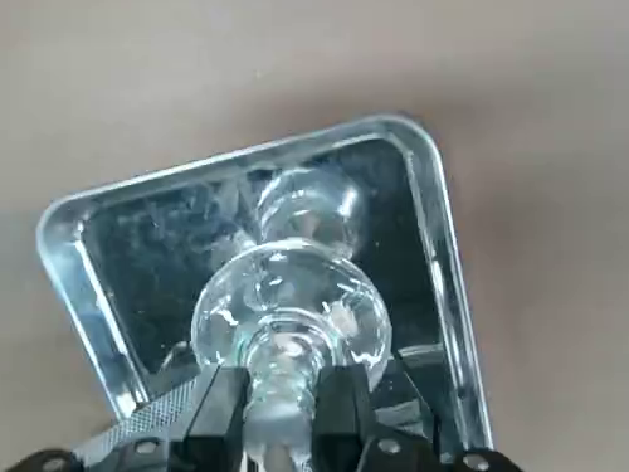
- What's the camera depth reading for the spot at pixel (554,168)?
- 0.244 meters
- the spot at pixel (536,3) vs the spot at pixel (96,325), which is further away
- the spot at pixel (96,325)
- Tell me how far into the scene the spot at pixel (146,441) sits, measured from the camera.
- 0.104 meters
- How far does the spot at pixel (554,168) sit from the spot at pixel (146,441)?
- 0.224 meters
- What is the distance between the camera and the spot at pixel (323,193)?
- 0.251 meters
- Give me the range from the camera to the spot at pixel (63,360).
- 0.289 meters
- distance from camera to the spot at pixel (521,159)?
- 0.243 meters
